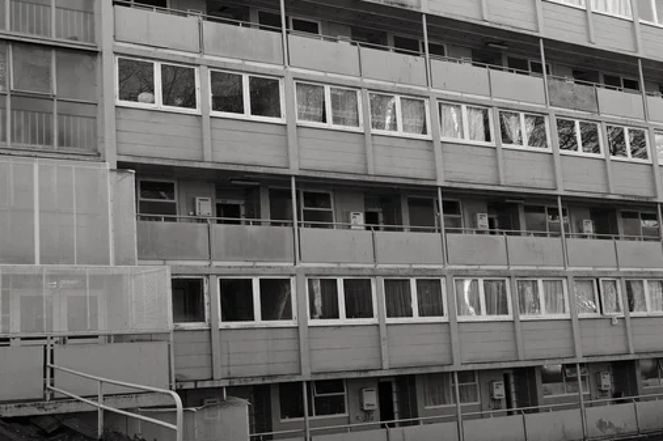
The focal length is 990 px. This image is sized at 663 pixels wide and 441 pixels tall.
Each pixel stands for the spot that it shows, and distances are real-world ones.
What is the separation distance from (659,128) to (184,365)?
1713cm

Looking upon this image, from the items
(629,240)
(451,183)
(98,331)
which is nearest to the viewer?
(98,331)

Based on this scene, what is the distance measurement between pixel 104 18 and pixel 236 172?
14.0 ft

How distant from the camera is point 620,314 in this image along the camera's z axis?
27134 millimetres

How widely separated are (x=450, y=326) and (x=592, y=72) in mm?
11367

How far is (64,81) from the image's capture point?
66.0 feet

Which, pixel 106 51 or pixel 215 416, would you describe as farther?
pixel 106 51

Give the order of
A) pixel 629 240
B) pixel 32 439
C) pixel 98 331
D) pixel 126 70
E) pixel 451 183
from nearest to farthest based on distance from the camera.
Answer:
pixel 32 439 < pixel 98 331 < pixel 126 70 < pixel 451 183 < pixel 629 240

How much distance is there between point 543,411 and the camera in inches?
1017

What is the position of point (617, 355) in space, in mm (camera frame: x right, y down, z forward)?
(7739, 3648, 26742)

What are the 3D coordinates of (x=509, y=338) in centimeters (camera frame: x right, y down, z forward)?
(445, 296, 2483)

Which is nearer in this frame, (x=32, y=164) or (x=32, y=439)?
(x=32, y=439)

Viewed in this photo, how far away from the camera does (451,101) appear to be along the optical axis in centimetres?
2534

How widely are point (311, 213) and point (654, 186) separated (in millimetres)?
11237

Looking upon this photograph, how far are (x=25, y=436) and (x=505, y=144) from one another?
15.8m

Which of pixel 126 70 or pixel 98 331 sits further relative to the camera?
pixel 126 70

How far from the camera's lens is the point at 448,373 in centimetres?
2444

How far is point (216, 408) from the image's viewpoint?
48.7 ft

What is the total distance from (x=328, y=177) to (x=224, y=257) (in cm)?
331

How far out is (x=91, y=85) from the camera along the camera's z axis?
20.3 meters

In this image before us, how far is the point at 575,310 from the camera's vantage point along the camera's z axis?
2622 cm

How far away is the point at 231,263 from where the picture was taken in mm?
21134

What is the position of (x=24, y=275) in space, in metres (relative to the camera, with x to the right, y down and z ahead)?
(-5.26, 0.94, 16.96)
